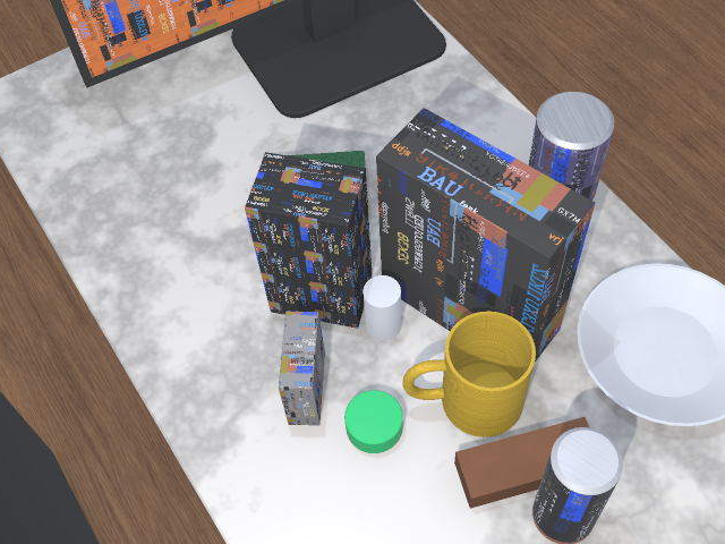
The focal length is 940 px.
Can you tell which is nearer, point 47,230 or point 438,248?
point 438,248

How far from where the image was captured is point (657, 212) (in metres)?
2.047

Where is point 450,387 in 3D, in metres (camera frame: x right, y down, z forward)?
(0.075, 0.099, 0.809)

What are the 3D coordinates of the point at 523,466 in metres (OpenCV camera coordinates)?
(0.139, 0.167, 0.808)

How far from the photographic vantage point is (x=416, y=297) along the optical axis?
90.5 cm

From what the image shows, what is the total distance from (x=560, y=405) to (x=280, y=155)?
13.42 inches

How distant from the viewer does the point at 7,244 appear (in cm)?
207.6

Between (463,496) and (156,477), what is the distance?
1.079 metres

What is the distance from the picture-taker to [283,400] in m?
0.820

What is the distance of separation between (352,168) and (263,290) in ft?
0.661

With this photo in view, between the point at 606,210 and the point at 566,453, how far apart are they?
1.176 ft

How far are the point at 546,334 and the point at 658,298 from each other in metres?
0.133

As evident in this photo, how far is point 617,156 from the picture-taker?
7.000 feet

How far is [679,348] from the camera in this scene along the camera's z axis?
88.6 cm

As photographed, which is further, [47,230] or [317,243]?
[47,230]

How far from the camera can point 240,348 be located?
0.911m

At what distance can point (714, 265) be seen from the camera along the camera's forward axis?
1969 mm

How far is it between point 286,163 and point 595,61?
1.670 metres

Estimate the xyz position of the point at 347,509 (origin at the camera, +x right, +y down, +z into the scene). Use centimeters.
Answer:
(-1.3, 20.7, 82.1)

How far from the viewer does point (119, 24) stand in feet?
3.095
